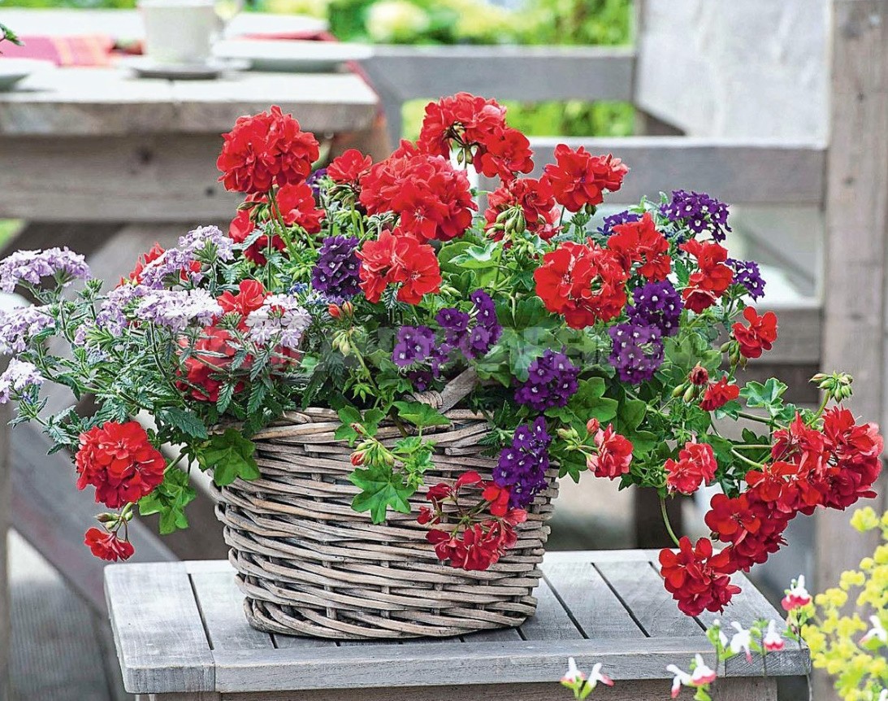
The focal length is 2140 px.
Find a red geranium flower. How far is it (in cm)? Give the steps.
Location: (420, 193)
Edge pixels: (369, 171), (470, 216)
Size in pixels = sqrt((470 - 369)^2 + (216 - 171)^2) = 111 px
Physical size: about 9.1 cm
Distance = focal length * physical size / size in pixels = 2140 * 9.1 / 111 = 175.4 cm
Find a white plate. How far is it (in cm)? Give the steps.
Location: (292, 54)
Edge pixels: (213, 51), (370, 55)
Size in pixels = sqrt((370 - 213)^2 + (55 - 51)^2) = 157 px
Physical size: about 24.4 cm
Distance = focal length * physical size / size in pixels = 2140 * 24.4 / 157 = 332.6 cm
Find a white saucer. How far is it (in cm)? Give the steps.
Location: (182, 68)
Edge pixels: (121, 64), (248, 67)
Size in pixels = sqrt((248 - 121)^2 + (67 - 64)^2) = 127 px
Physical size: about 18.4 cm
Distance = focal length * physical size / size in pixels = 2140 * 18.4 / 127 = 310.0 cm
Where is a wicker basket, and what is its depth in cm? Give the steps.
Location: (361, 555)
Edge pixels: (217, 510), (536, 579)
Size in pixels = sqrt((536 - 217)^2 + (579 - 510)^2) = 326 px
Physical size: about 27.4 cm
Distance = focal length * physical size / size in pixels = 2140 * 27.4 / 326 = 179.9 cm
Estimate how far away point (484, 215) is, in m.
1.841
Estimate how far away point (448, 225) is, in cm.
175.9
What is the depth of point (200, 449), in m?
1.769
